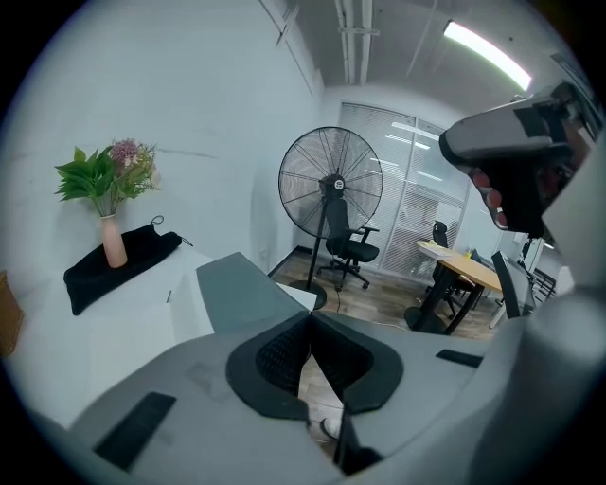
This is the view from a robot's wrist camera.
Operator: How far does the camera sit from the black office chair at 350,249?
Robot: Its depth is about 56.5 inches.
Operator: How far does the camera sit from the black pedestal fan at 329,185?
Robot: Its depth is about 36.9 inches.
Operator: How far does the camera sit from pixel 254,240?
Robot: Its depth is about 41.2 inches.
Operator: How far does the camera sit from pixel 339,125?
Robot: Its depth is about 63.9 inches.
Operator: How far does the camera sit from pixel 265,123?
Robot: Its depth is about 30.1 inches.
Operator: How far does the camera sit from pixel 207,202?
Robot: Its depth is about 22.6 inches.
